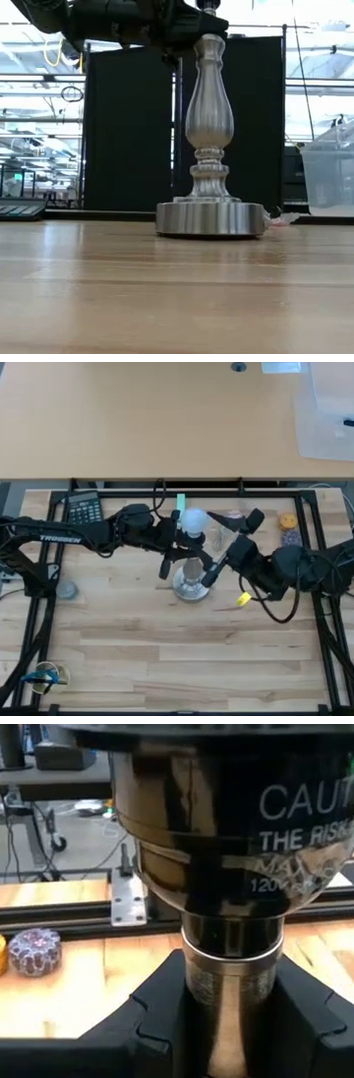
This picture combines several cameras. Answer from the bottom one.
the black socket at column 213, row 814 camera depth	0.055 metres
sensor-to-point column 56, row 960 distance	0.387 metres
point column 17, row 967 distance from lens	0.375 metres
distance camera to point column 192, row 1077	0.086 metres
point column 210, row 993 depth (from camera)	0.076 metres
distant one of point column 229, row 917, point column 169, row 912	Point column 169, row 912
